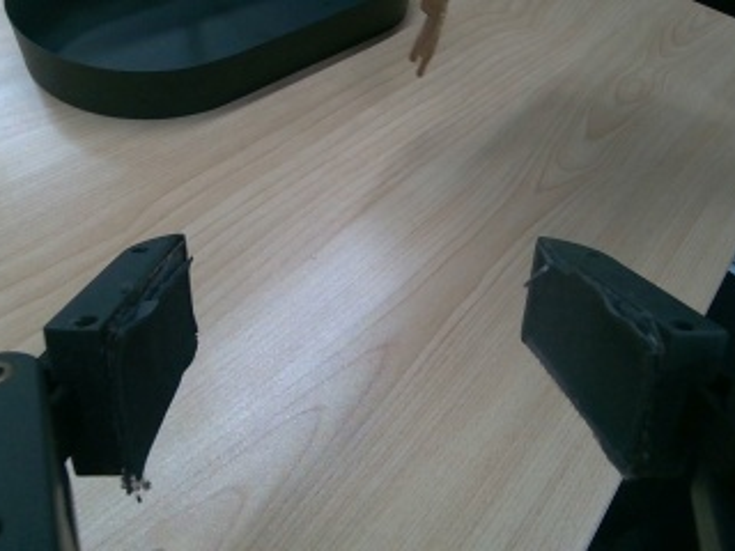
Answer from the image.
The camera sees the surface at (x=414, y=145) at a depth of 29 cm.
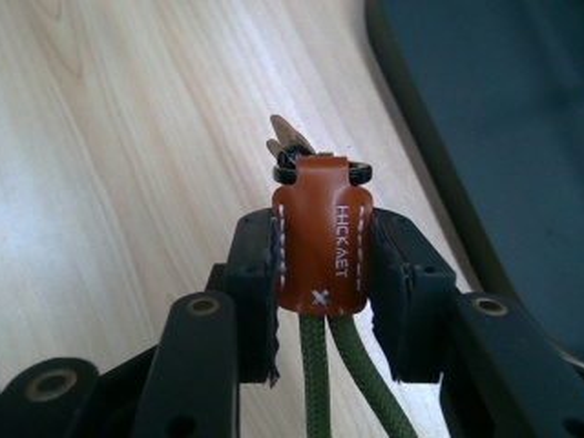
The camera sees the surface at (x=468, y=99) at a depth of 24 cm.
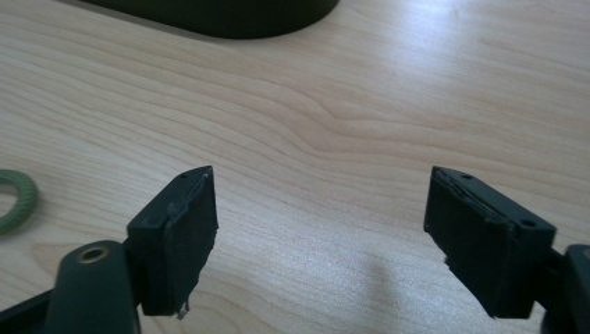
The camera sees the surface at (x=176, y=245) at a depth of 7 cm.
